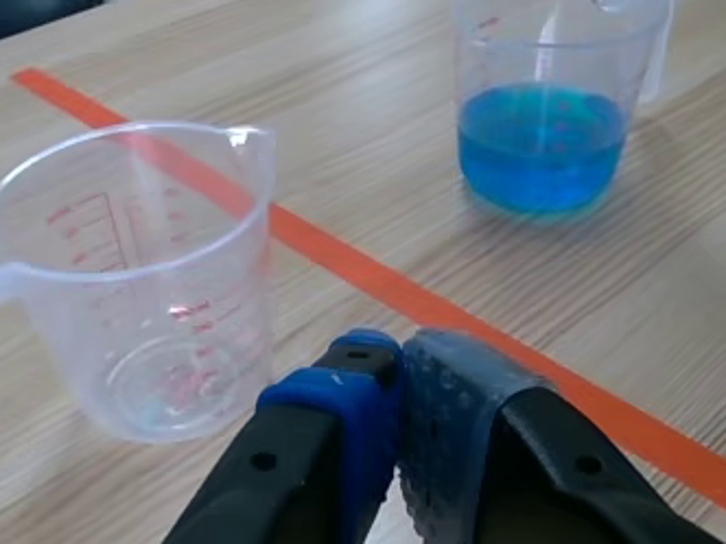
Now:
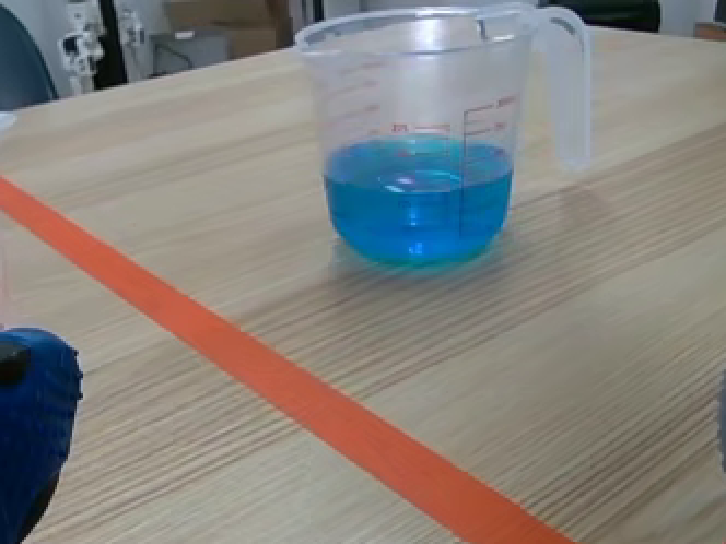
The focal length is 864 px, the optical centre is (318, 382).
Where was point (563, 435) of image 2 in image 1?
[709, 378]
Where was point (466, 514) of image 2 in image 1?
[656, 448]
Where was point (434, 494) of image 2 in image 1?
[626, 433]
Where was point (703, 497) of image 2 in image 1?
out of view
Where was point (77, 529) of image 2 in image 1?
hidden
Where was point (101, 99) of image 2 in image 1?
[153, 2]
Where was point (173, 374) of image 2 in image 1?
hidden
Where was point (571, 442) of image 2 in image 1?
[717, 383]
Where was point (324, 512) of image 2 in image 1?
hidden
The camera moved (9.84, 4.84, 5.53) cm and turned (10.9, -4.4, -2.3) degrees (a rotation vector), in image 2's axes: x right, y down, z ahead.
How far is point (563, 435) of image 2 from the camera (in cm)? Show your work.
In image 1: (709, 378)
Lens distortion: small
Corrected for the turn = (709, 378) rotated by (-10.9, 4.4, 2.3) degrees = (797, 566)
Shift in x = 797 - 563 = 234 px
Pixels from centre = 797 - 318 = 479 px
Depth = (focal length · move right - pixels from centre · move ahead) / shift = (864 · 9.84 - 479 · 5.53) / 234 = (8501.76 - 2648.87) / 234 = 5852.89 / 234 = 25.0 cm
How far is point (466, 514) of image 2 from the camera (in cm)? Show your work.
In image 1: (656, 448)
Lens distortion: small
Corrected for the turn = (656, 448) rotated by (-10.9, 4.4, 2.3) degrees = (742, 639)
Shift in x = 742 - 466 = 276 px
Pixels from centre = 742 - 318 = 424 px
Depth = (focal length · move right - pixels from centre · move ahead) / shift = (864 · 9.84 - 424 · 5.53) / 276 = (8501.76 - 2344.72) / 276 = 6157.04 / 276 = 22.3 cm
